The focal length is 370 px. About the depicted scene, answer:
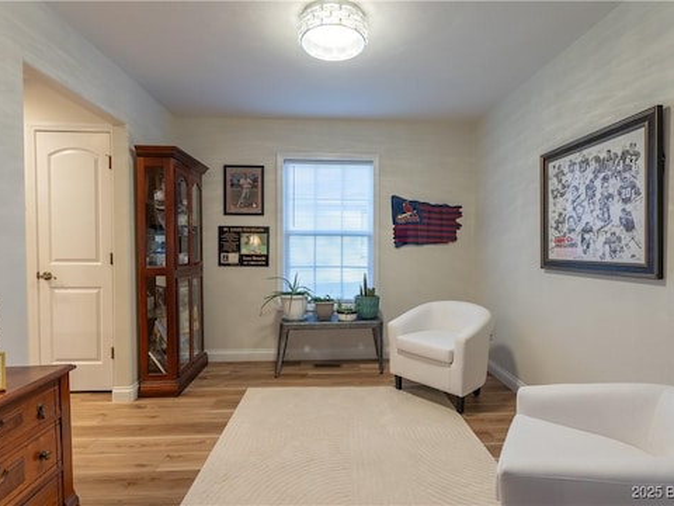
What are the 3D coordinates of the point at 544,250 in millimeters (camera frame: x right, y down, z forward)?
(1493, -14, 2618)

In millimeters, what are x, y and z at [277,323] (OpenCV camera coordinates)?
(-609, 736, 3887)

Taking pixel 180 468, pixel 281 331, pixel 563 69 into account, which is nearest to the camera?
pixel 180 468

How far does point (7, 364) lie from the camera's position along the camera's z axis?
1733 mm

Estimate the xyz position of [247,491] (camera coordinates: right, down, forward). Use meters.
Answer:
(-0.43, 1.16, 1.83)

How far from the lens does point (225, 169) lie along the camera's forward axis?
3.82 metres

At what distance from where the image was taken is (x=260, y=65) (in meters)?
2.64

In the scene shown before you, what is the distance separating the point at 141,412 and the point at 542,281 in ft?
10.1

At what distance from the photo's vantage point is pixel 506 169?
3.24 m

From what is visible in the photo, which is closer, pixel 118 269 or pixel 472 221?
pixel 118 269

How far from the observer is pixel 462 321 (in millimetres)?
3062

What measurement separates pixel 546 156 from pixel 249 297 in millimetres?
2943

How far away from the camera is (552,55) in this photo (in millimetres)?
2482

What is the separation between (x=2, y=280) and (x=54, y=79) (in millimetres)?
1129

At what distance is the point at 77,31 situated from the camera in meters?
2.27

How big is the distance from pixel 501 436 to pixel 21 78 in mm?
3261

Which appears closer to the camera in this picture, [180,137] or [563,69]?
[563,69]

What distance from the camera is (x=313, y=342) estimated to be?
3.90 meters

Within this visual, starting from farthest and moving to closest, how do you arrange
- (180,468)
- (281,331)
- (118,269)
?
(281,331)
(118,269)
(180,468)

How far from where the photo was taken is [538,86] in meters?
2.72

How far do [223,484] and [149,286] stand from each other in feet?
5.66

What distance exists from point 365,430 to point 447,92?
269cm

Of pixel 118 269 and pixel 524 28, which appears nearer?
pixel 524 28
